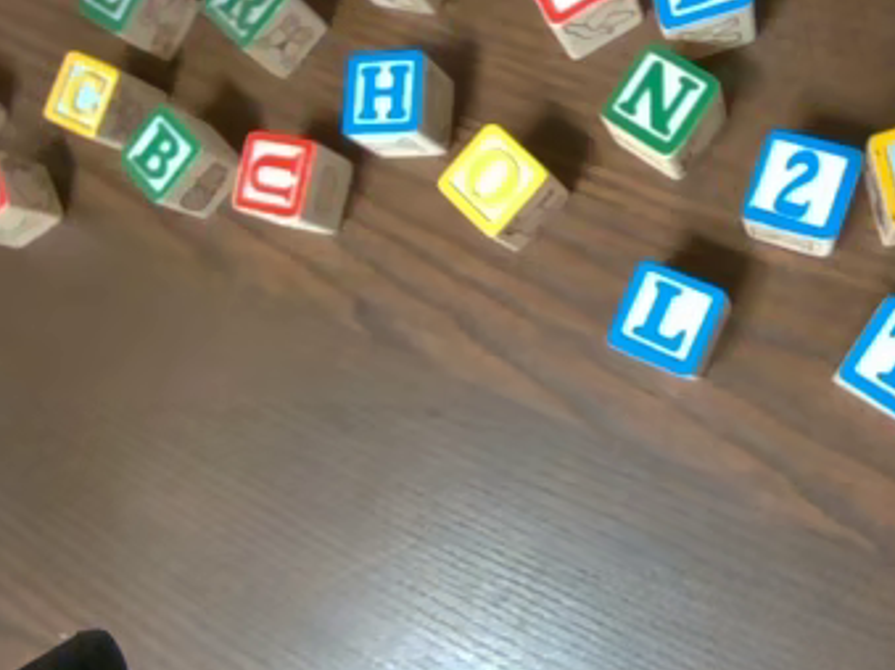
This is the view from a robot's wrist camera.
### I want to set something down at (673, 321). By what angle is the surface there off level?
around 2 degrees

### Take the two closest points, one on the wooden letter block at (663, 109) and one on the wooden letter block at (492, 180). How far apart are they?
around 2.4 centimeters

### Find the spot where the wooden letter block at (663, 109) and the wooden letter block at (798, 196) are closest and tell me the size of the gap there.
around 2.0 centimeters

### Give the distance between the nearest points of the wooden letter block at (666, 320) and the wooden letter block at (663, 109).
around 3.3 centimeters

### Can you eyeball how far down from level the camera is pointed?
around 67 degrees

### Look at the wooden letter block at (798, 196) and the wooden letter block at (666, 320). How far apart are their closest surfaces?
around 2.0 centimeters

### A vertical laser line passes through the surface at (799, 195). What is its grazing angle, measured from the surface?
around 89 degrees

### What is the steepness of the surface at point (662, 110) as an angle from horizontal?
around 1 degree

